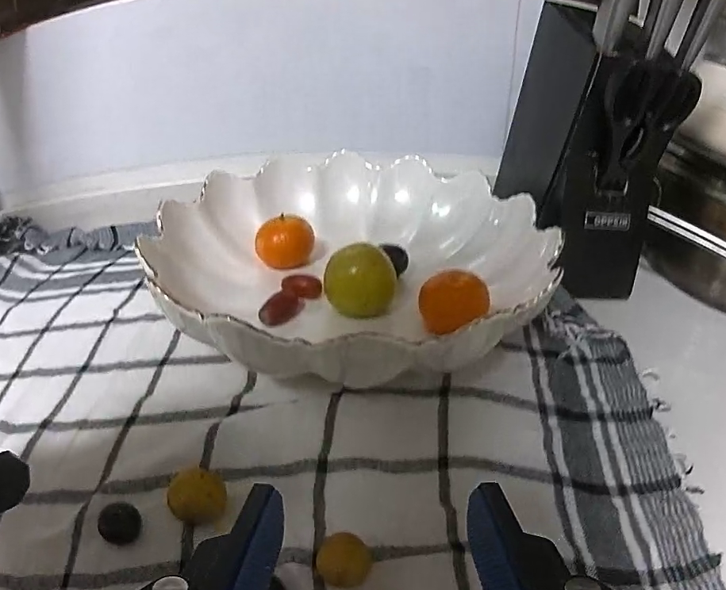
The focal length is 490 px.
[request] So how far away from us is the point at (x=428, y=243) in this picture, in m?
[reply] 0.399 metres.
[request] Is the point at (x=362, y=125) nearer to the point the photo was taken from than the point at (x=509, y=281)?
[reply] No.
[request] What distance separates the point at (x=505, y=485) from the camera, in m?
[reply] 0.217 metres.
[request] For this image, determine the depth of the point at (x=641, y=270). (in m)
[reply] 0.419 metres.
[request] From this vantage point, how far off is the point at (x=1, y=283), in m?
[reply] 0.392 metres.
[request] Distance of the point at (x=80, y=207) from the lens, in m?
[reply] 0.462 metres.
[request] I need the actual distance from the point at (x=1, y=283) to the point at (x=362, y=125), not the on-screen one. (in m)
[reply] 0.394 metres.
